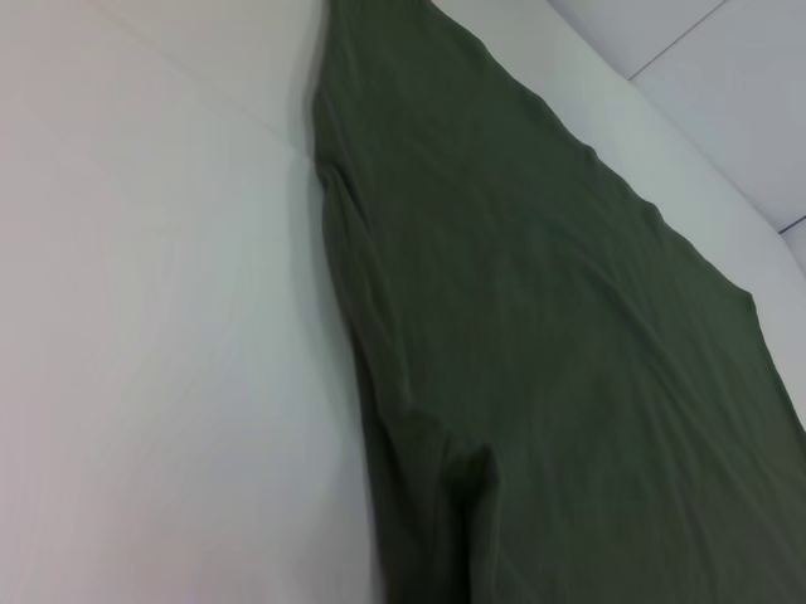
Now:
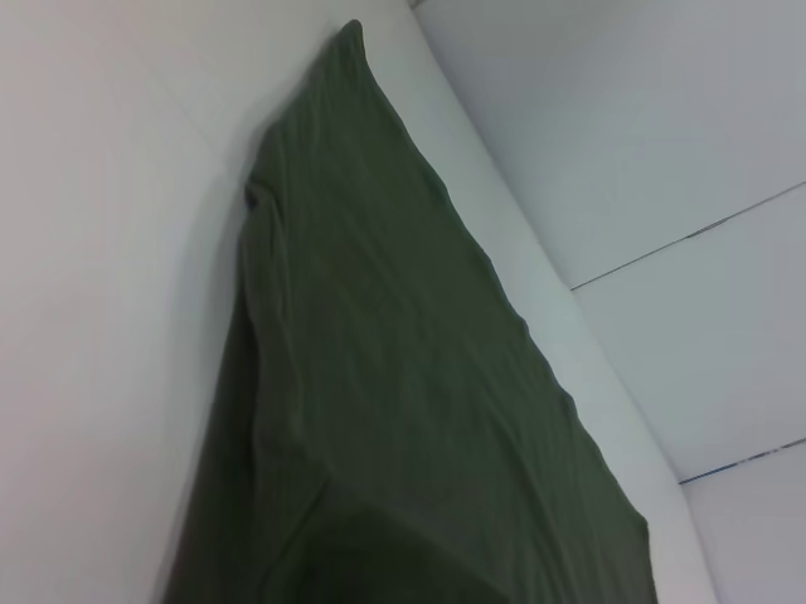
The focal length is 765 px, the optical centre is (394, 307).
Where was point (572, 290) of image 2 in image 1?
[631, 79]
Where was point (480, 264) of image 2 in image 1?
[535, 111]
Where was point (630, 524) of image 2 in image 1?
[733, 303]
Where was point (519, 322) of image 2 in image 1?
[585, 151]
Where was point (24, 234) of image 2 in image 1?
[189, 314]
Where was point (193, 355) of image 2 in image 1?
[333, 346]
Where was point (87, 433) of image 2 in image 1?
[289, 449]
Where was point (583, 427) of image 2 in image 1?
[671, 228]
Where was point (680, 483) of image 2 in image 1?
[780, 233]
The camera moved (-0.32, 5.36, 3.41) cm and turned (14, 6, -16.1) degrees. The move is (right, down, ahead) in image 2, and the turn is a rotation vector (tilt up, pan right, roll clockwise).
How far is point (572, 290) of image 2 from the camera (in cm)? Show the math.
In image 1: (631, 79)
Lens distortion: small
Corrected for the turn = (631, 79) rotated by (-14, -6, 16.1) degrees = (565, 332)
Parallax in y = 332 − 290 = 42 px
Pixels from centre = 332 − 307 = 25 px
Depth = (focal length × move down − pixels from centre × move ahead) / parallax = (765 × 5.36 − 25 × 3.41) / 42 = (4100.4 − 85.25) / 42 = 4015.15 / 42 = 95.6 cm
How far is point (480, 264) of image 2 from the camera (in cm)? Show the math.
In image 1: (535, 111)
Lens distortion: small
Corrected for the turn = (535, 111) rotated by (-14, -6, 16.1) degrees = (473, 335)
Parallax in y = 335 − 264 = 71 px
Pixels from centre = 335 − 307 = 28 px
Depth = (focal length × move down − pixels from centre × move ahead) / parallax = (765 × 5.36 − 28 × 3.41) / 71 = (4100.4 − 95.48) / 71 = 4004.92 / 71 = 56.4 cm
